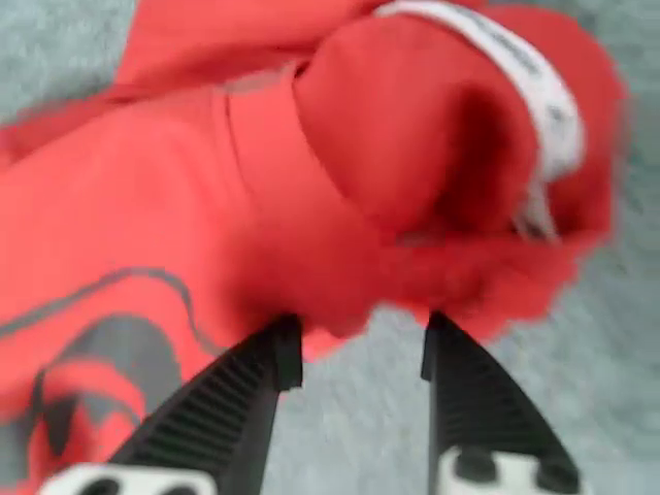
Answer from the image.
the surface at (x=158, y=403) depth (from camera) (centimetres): 13.4
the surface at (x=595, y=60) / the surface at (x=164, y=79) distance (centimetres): 11.9
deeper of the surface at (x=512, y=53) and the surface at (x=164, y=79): surface at (x=164, y=79)
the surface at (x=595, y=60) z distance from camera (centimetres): 10.3
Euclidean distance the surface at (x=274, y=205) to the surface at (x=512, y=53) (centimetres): 5.8
